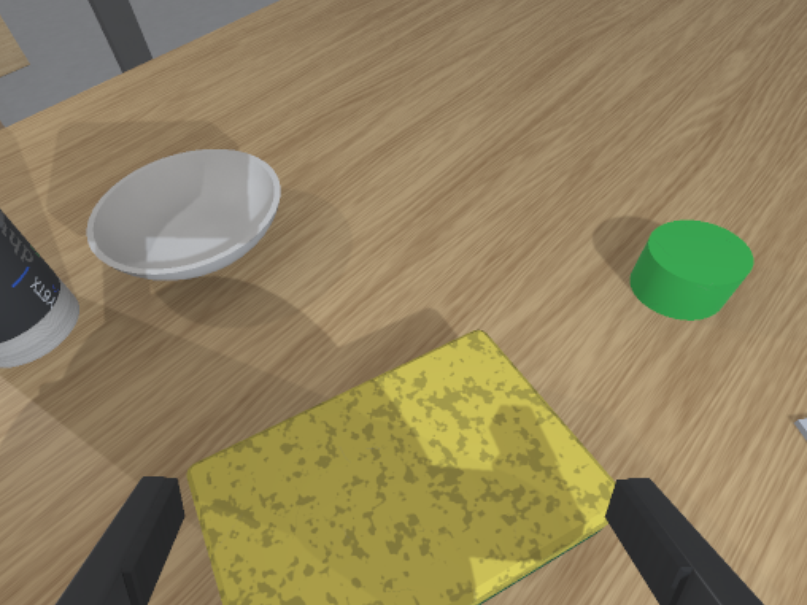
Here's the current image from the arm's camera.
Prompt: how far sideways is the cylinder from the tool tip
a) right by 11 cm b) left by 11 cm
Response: a) right by 11 cm

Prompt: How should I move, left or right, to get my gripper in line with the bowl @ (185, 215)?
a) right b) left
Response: b) left

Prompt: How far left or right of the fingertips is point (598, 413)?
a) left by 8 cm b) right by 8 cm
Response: b) right by 8 cm

